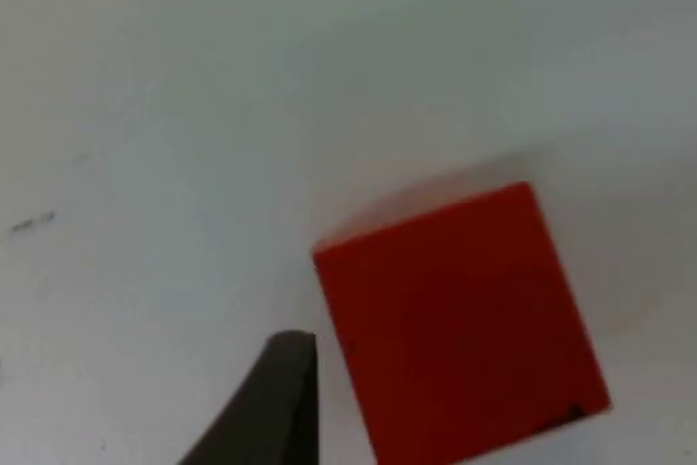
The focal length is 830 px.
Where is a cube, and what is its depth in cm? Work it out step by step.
Location: (460, 322)
Edges: (348, 368), (572, 294)
Span in the image = √((572 - 348)² + (368 - 294)²) = 236 px
Real span ≈ 5.0 cm
Depth = focal length × real span / span in the image = 830 × 5.0 / 236 = 17.6 cm
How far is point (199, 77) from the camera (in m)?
0.226
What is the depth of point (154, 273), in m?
0.219
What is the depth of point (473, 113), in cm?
23.3
